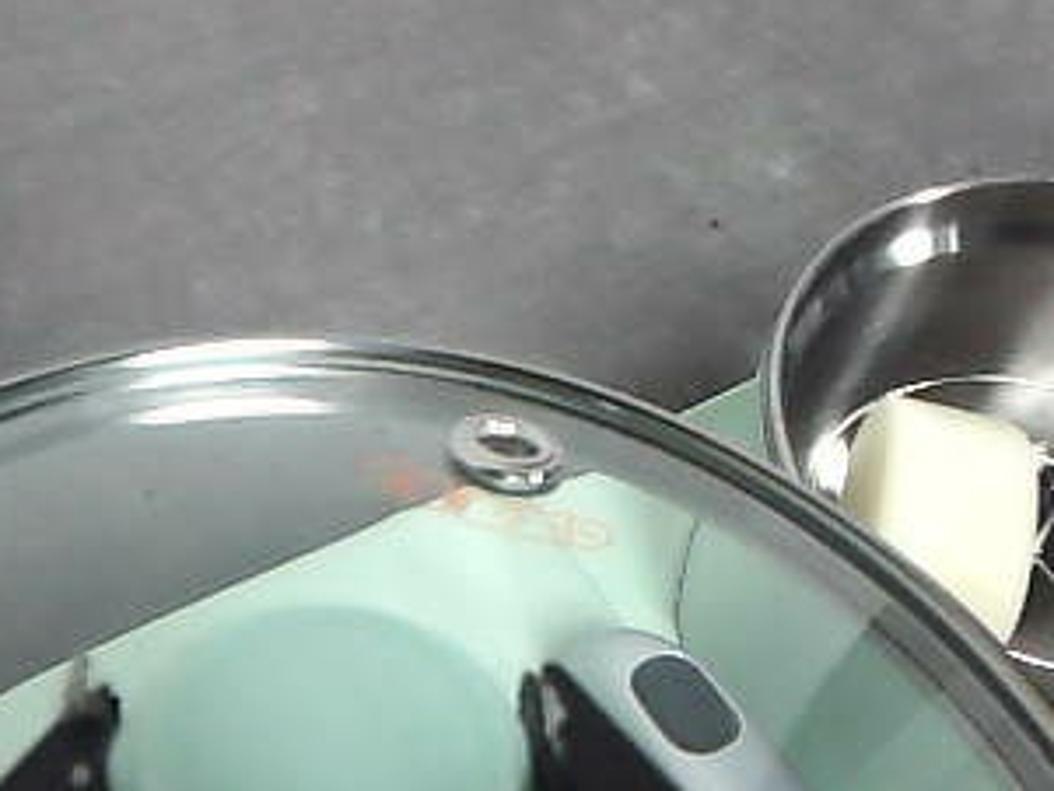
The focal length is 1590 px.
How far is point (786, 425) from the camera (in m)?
0.350
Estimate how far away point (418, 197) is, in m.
0.565
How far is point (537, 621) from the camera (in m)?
0.179
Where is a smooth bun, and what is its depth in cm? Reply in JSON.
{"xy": [936, 509], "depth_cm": 34.7}
